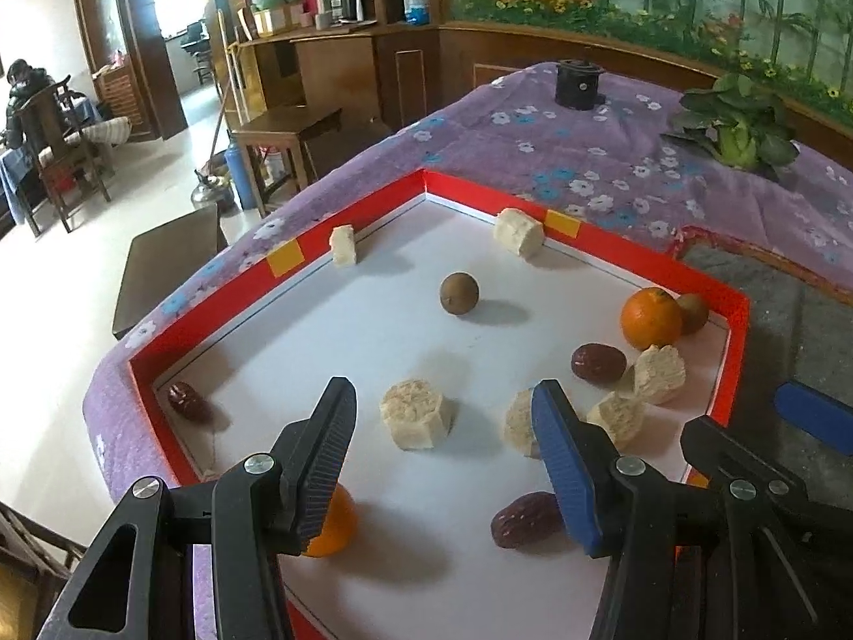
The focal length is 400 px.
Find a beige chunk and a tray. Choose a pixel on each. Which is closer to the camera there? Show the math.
Beige chunk: pixel (416, 413), depth ~ 15.9 cm
Tray: pixel (420, 616), depth ~ 11.2 cm
Depths: 11.2 < 15.9
Closer: tray
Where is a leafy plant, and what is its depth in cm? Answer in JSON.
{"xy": [753, 136], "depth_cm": 33.0}
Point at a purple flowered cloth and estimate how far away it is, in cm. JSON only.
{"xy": [601, 166], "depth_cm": 36.7}
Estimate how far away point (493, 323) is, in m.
0.221
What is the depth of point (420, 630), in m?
0.108
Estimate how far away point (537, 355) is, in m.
0.203
